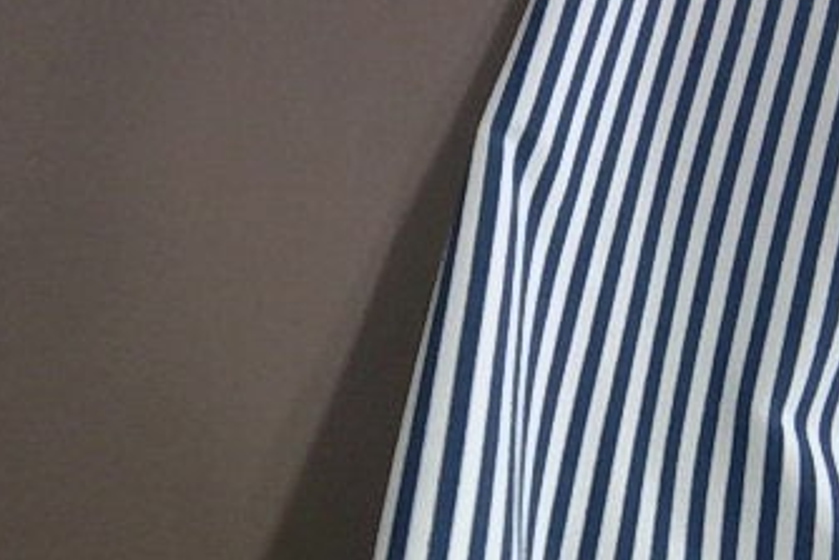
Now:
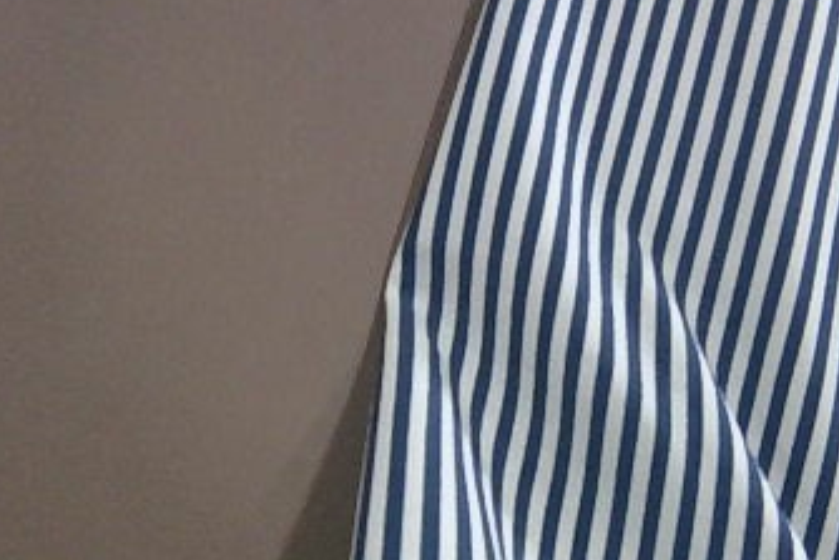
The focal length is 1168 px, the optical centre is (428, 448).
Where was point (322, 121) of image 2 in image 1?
[388, 124]
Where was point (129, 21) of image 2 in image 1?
[192, 21]
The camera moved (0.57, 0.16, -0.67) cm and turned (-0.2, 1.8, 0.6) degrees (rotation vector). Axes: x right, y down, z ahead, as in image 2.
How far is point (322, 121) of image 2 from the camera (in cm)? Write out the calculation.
In image 1: (388, 124)
Lens distortion: small
Corrected for the turn = (388, 124) rotated by (0.2, -1.8, -0.6) degrees = (348, 120)
Parallax in x = 348 - 322 = 26 px
Pixels from centre = 348 - 428 = -80 px
Depth = (focal length * move right - pixels from centre * move ahead) / parallax = (1168 * 0.57 - (-80) * (-0.67)) / 26 = (665.76 - 53.6) / 26 = 612.16 / 26 = 23.5 cm
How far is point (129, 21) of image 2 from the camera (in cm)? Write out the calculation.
In image 1: (192, 21)
Lens distortion: small
Corrected for the turn = (192, 21) rotated by (0.2, -1.8, -0.6) degrees = (149, 16)
Parallax in x = 149 - 129 = 20 px
Pixels from centre = 149 - 428 = -279 px
Depth = (focal length * move right - pixels from centre * move ahead) / parallax = (1168 * 0.57 - (-279) * (-0.67)) / 20 = (665.76 - 186.93) / 20 = 478.83 / 20 = 23.9 cm
